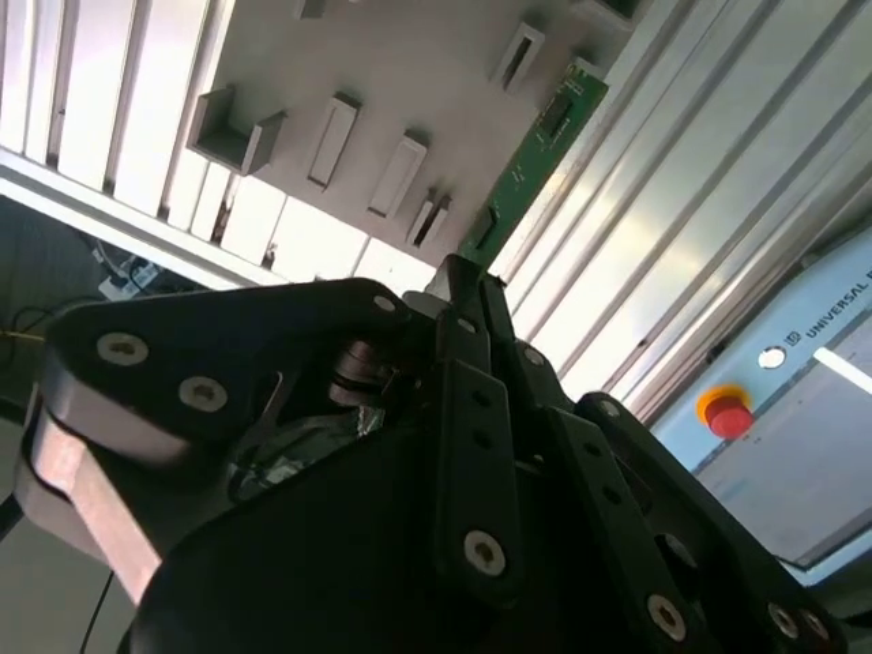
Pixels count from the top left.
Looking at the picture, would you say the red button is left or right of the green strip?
Right
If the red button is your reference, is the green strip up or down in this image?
Up
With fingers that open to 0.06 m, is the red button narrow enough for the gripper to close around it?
Yes
